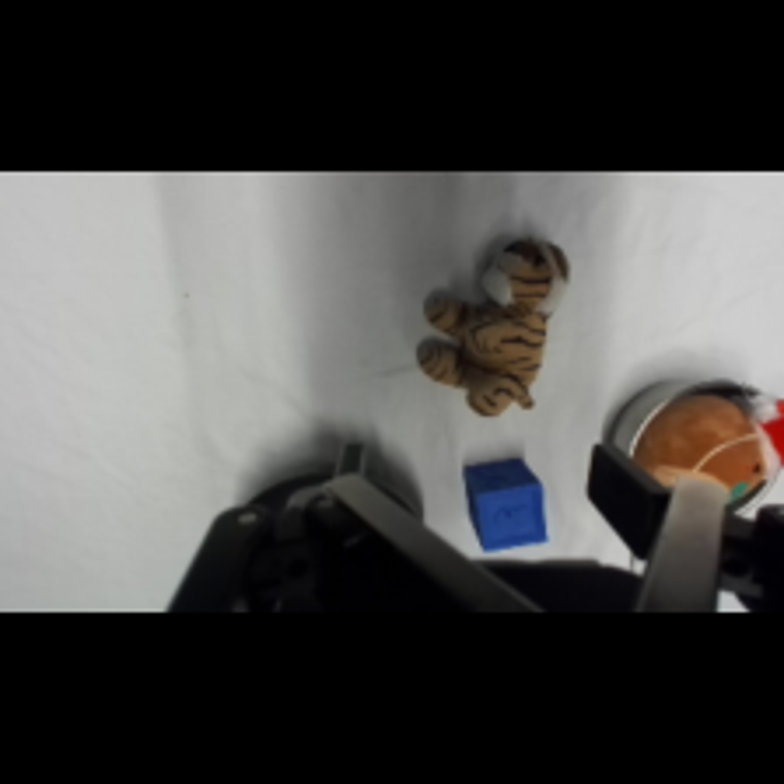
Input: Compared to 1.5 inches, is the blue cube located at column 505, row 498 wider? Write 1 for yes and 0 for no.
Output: 1
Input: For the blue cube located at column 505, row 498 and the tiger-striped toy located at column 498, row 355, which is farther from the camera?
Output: blue cube
